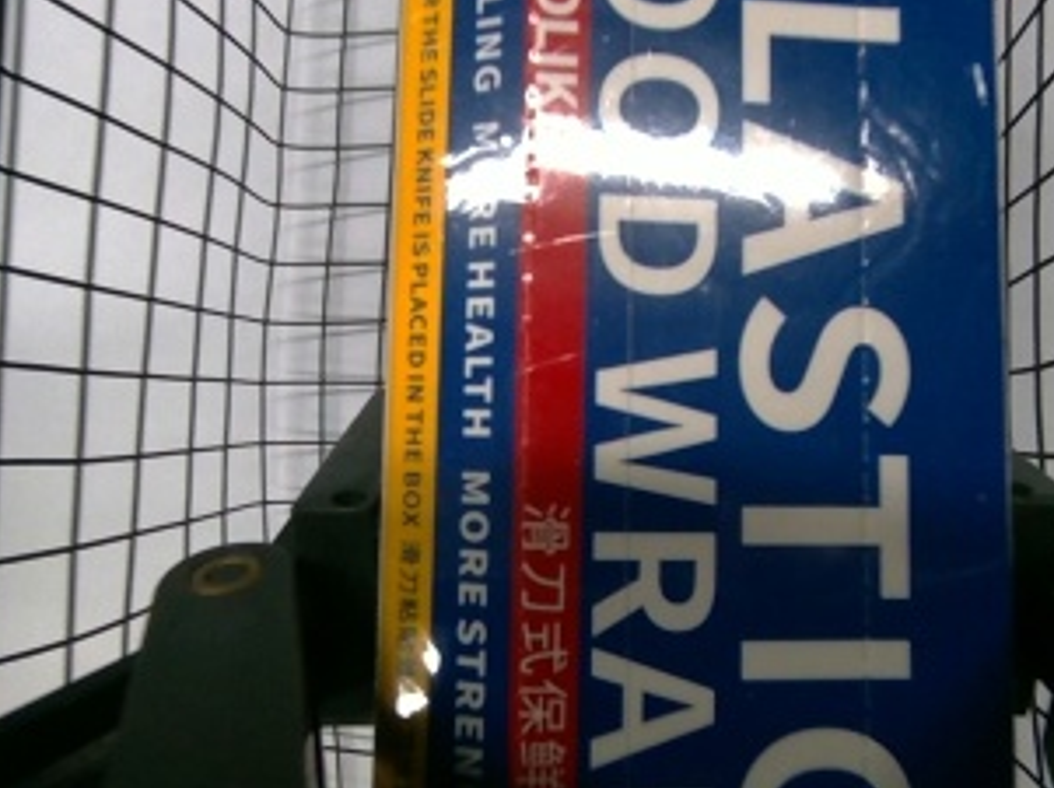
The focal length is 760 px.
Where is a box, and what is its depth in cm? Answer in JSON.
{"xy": [695, 607], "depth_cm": 5.3}
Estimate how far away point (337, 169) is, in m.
0.17
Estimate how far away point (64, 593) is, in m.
0.18
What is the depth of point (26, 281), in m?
0.19
